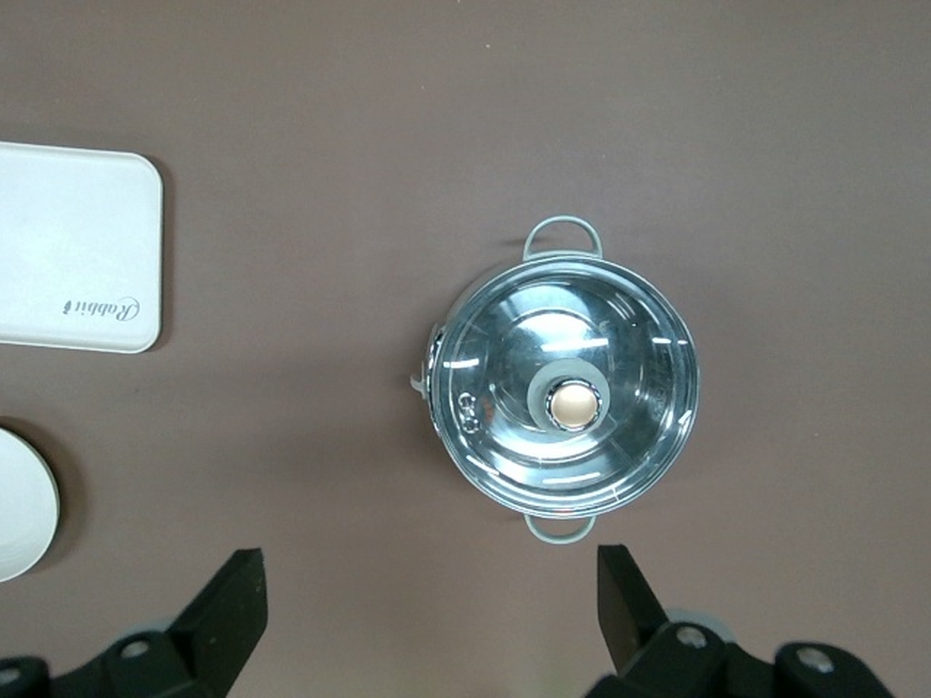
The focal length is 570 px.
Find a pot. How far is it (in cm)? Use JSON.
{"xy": [557, 381], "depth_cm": 46.4}
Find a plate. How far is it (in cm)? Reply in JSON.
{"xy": [26, 483], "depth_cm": 64.8}
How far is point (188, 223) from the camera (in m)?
0.619
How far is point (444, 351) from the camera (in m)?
0.525
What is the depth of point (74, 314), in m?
0.631
